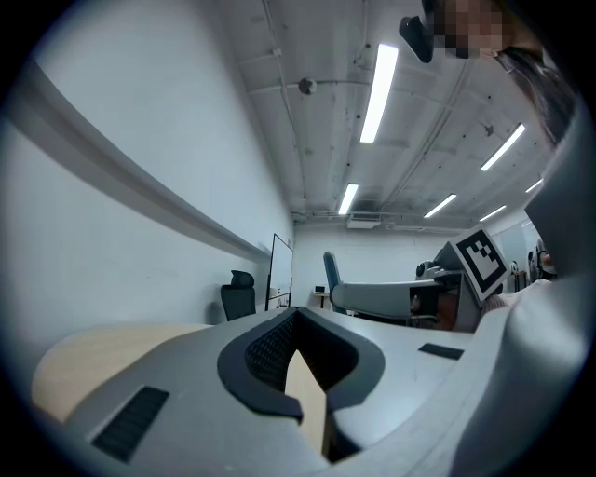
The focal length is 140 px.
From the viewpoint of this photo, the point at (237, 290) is 4 ft away.
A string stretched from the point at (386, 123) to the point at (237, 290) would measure 10 ft.
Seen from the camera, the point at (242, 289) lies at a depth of 4 ft.
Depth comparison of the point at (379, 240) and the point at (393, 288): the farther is the point at (379, 240).
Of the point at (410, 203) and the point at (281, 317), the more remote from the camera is the point at (410, 203).
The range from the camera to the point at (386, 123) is 5 ft.
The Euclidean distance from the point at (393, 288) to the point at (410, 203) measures 16 ft.
